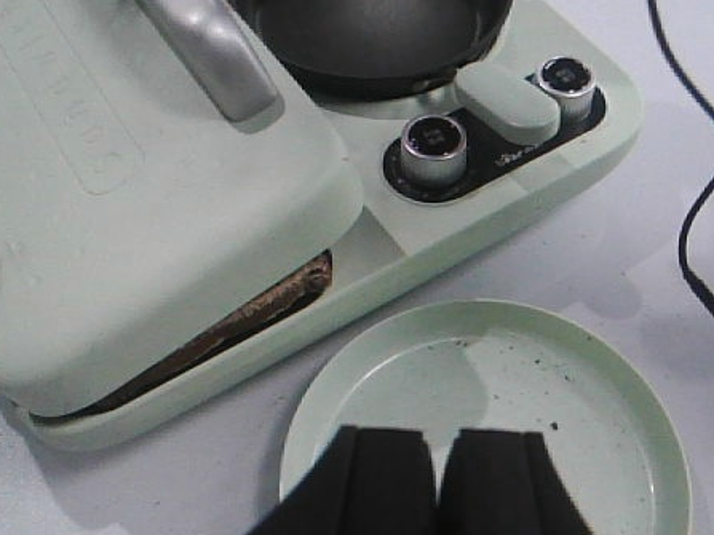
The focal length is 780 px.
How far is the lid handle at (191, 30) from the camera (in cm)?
30.3
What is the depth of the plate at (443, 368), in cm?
36.2
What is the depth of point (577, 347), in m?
0.40
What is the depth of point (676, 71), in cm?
53.1
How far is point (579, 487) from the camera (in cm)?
37.2
